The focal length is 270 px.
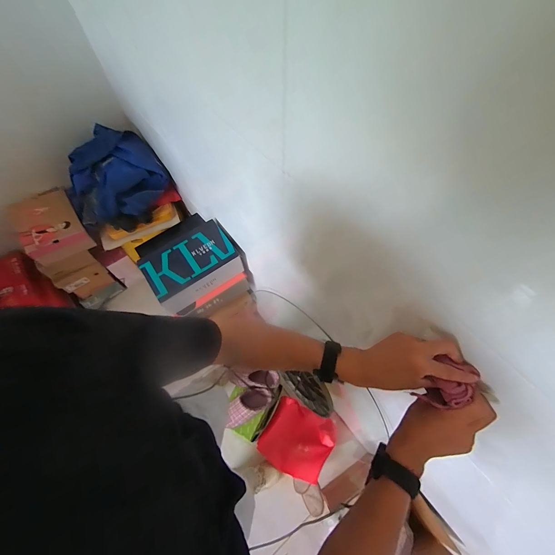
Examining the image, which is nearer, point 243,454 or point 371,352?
point 371,352

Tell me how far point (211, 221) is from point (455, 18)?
0.871m

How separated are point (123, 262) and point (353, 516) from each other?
1.658 meters

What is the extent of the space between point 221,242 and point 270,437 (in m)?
1.007

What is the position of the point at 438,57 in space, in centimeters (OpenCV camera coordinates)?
(32.0, -43.8, 53.1)

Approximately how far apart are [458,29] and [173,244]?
98.1cm

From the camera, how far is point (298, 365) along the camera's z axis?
404mm

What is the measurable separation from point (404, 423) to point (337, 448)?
1.121m

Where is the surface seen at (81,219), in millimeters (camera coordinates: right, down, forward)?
(-962, -287, 1309)

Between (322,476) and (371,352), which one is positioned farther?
(322,476)

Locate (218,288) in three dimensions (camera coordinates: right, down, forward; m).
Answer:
(-0.238, 0.045, 1.077)

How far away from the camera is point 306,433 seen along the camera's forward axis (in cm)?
130.5

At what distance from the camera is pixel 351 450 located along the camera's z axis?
1.288 metres

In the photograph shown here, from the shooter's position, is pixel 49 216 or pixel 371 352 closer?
pixel 371 352

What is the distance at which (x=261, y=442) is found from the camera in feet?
4.387

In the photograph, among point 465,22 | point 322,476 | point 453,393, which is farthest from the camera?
point 322,476

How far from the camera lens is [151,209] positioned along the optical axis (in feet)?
4.412

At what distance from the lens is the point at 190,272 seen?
984 mm

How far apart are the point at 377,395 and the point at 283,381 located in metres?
0.438

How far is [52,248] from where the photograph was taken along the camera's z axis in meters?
1.297

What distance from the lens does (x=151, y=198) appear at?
4.312 ft

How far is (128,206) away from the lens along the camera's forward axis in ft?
4.198

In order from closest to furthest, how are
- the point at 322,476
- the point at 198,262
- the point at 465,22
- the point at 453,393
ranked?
the point at 453,393 → the point at 465,22 → the point at 198,262 → the point at 322,476
